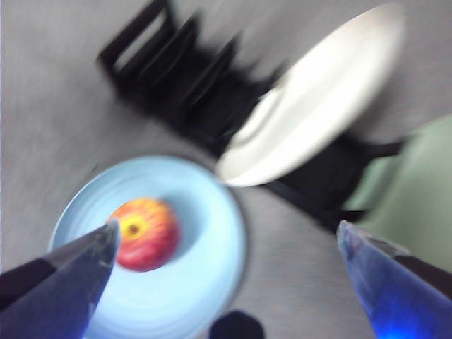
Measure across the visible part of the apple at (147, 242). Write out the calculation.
Actual size ≈ 6.6 cm
Edges: (139, 199), (152, 269)
Apparent size = √((152 - 139)² + (269 - 199)²) = 71 px
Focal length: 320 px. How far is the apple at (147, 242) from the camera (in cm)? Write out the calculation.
Depth = focal length · actual size / apparent size = 320 · 6.6 / 71 = 29.7 cm
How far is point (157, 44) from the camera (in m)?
0.37
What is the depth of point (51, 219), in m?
0.36
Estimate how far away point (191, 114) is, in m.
0.38
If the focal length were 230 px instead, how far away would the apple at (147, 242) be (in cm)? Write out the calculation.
Depth = focal length · actual size / apparent size = 230 · 6.6 / 71 = 21.4 cm
